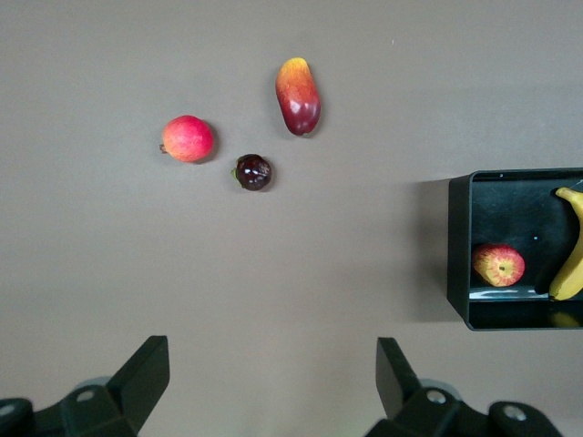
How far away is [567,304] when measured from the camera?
60.9cm

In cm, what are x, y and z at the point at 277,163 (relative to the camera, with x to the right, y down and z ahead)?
(-3.0, -10.3, 61.6)

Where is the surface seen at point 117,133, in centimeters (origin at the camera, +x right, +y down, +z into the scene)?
(-31.3, -15.8, 62.3)

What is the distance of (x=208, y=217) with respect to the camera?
634mm

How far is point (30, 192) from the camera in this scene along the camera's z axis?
64.2cm

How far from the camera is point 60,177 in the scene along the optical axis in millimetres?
637

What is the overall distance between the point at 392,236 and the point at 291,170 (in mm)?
212

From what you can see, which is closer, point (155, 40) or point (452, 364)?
point (155, 40)

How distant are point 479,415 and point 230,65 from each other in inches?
24.22

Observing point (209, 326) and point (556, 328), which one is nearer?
point (556, 328)

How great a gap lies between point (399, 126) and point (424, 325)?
1.179ft

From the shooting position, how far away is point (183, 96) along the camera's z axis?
610 mm

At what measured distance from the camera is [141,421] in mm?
127

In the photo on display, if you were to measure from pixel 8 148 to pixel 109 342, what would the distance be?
40.1cm

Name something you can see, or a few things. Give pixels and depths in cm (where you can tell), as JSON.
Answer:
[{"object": "apple", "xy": [498, 264], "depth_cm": 55.4}, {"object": "box", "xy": [457, 256], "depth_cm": 56.5}, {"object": "banana", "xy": [571, 264]}]

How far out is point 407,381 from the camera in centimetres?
11.7

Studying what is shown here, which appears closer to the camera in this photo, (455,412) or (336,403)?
(455,412)

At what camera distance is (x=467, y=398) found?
653 millimetres
